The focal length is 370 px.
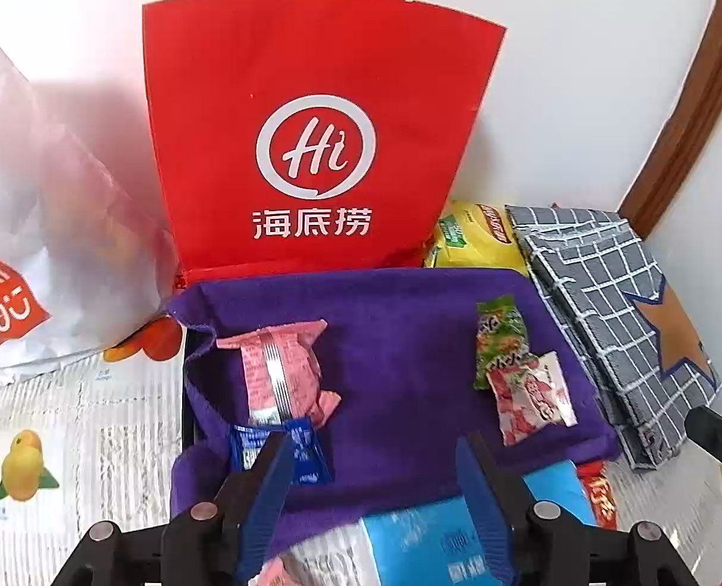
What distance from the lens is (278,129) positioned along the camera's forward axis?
22.6 cm

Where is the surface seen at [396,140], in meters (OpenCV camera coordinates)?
(0.024, -0.112, 0.251)

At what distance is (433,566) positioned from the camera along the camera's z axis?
0.149 m

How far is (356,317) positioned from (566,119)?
37.9 centimetres

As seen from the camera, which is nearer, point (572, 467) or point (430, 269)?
point (572, 467)

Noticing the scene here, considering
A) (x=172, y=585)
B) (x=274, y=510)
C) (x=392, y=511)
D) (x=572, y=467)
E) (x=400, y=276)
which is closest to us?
(x=172, y=585)

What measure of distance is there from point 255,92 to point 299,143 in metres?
0.050

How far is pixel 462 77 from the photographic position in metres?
0.216

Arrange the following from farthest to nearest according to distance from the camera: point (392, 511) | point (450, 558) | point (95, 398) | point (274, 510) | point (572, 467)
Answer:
point (95, 398)
point (572, 467)
point (392, 511)
point (450, 558)
point (274, 510)

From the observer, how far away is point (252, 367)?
227 mm

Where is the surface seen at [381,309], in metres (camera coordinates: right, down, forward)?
(0.019, 0.016, 0.344)

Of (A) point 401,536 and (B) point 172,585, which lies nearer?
(B) point 172,585

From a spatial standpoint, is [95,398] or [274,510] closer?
[274,510]

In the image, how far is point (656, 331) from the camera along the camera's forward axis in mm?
367

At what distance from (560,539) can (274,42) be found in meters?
0.255

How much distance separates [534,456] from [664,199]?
1.780ft

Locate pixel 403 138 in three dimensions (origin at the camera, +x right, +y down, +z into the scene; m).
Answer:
(0.030, -0.114, 0.250)

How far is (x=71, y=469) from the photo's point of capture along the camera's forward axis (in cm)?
19.5

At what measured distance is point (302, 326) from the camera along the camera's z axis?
0.260 m

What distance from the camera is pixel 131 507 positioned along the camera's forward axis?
0.190m

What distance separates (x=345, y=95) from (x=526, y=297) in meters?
0.264

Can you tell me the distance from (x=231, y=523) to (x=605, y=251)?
52.0 cm

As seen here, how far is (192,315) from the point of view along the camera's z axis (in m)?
0.272
